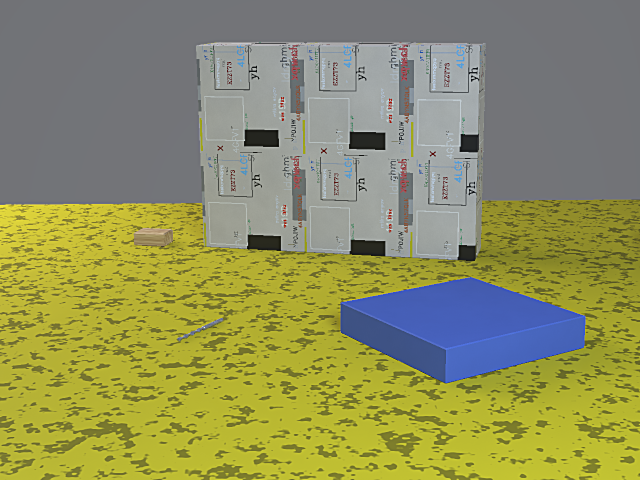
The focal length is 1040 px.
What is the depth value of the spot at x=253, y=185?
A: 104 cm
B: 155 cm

A

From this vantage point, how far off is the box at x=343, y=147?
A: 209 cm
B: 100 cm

B

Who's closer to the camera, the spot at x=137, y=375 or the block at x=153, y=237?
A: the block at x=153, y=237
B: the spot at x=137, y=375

B

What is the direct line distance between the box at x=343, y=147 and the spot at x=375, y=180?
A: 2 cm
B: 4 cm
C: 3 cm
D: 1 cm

B

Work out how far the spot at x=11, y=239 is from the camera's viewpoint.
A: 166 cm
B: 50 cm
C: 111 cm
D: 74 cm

C

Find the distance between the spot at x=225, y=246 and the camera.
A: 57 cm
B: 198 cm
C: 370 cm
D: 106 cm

D

